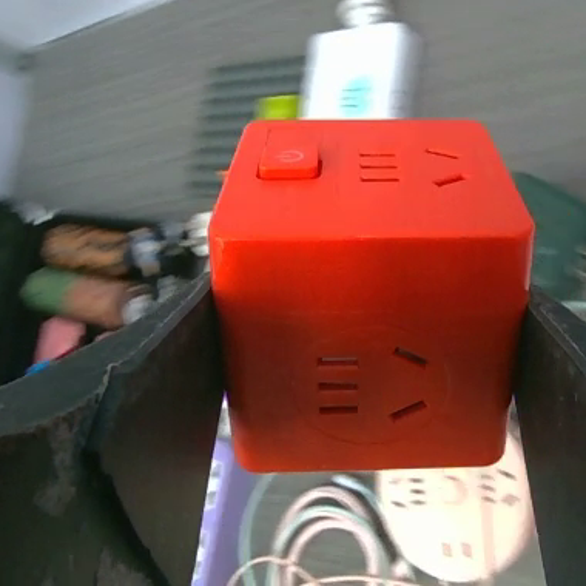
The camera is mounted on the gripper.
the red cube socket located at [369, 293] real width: 58 millimetres
